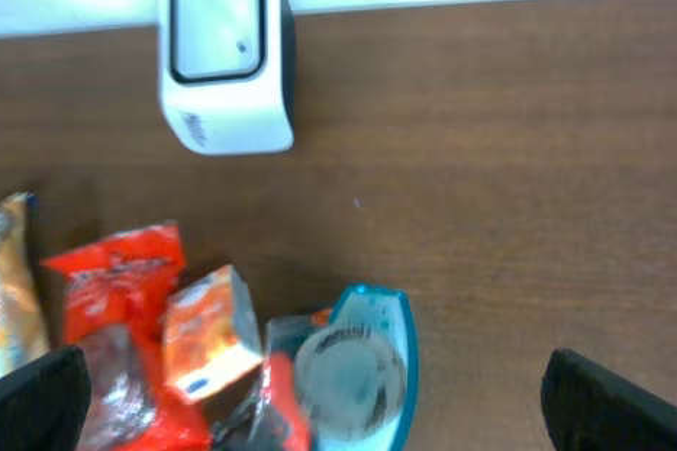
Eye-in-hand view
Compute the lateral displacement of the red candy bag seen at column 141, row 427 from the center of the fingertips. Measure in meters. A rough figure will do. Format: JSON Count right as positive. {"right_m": -0.10}
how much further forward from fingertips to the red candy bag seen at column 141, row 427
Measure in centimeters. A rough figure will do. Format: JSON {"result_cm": 12}
